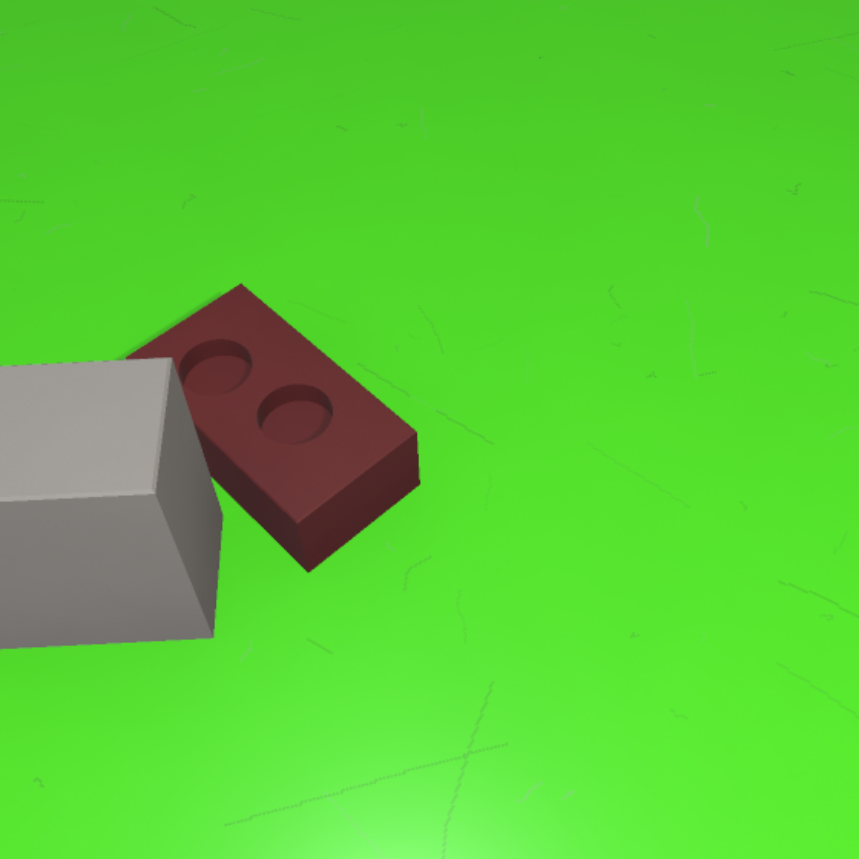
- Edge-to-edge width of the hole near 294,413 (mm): 23
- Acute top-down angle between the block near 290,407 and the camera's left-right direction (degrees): 47
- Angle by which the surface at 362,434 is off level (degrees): 0
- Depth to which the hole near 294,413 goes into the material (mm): 8
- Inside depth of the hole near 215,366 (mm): 8
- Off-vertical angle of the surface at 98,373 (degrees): 90
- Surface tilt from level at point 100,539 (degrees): 90
